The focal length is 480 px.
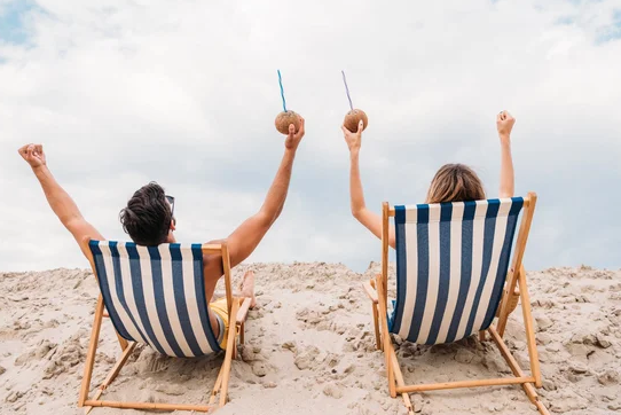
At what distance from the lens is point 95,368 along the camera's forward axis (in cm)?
382

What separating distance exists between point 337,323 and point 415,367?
1.07 metres

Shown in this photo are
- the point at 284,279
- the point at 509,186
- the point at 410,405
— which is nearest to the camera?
the point at 410,405

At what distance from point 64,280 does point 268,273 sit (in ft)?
9.94

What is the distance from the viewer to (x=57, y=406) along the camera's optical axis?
330 cm

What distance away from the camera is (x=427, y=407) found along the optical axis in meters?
3.07

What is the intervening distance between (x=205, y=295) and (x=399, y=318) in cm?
131

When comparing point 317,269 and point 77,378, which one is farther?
point 317,269

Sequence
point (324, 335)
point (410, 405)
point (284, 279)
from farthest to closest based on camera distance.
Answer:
1. point (284, 279)
2. point (324, 335)
3. point (410, 405)

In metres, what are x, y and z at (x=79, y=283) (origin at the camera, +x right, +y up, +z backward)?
(-3.27, -1.08, -6.66)

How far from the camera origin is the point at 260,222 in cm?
338

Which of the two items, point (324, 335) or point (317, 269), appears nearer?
point (324, 335)

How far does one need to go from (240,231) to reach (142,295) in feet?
2.54

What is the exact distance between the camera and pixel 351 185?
11.2 ft

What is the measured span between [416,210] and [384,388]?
49.4 inches

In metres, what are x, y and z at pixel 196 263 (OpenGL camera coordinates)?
(-0.73, -0.36, -3.04)

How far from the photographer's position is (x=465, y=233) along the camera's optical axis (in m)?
3.08

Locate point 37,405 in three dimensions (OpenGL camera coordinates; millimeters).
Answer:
(-1988, -1439, -3402)

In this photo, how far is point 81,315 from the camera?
5176 mm

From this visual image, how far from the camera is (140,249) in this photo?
304 centimetres

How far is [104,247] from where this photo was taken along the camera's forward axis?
10.1 ft

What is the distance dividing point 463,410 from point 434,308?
25.4 inches
